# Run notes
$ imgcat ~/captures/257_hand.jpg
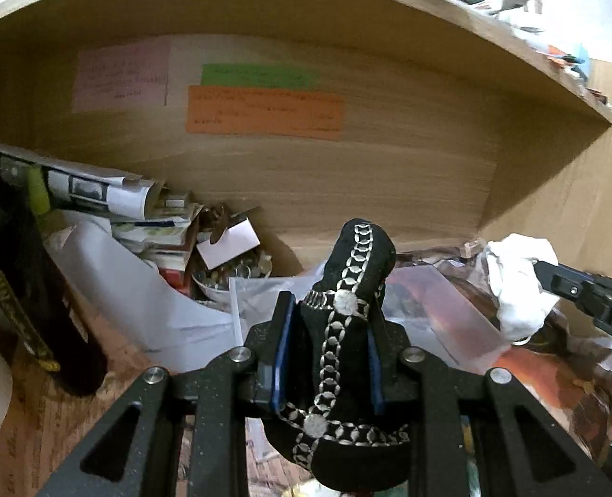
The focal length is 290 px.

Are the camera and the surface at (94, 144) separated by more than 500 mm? Nope
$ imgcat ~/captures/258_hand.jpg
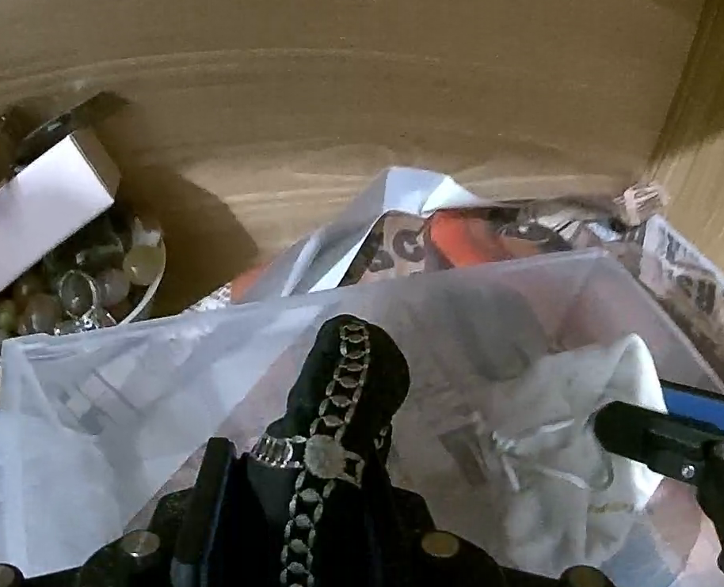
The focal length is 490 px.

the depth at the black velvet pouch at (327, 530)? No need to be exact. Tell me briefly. Around 84 mm.
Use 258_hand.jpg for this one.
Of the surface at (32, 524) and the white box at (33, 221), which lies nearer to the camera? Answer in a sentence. The nearer one is the surface at (32, 524).
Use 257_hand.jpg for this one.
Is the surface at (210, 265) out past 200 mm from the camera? Yep
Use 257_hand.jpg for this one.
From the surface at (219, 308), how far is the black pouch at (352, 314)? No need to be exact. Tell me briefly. Looks like 274 mm.
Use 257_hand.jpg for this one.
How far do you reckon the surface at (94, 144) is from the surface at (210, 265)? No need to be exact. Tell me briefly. About 236 mm, straight-line.
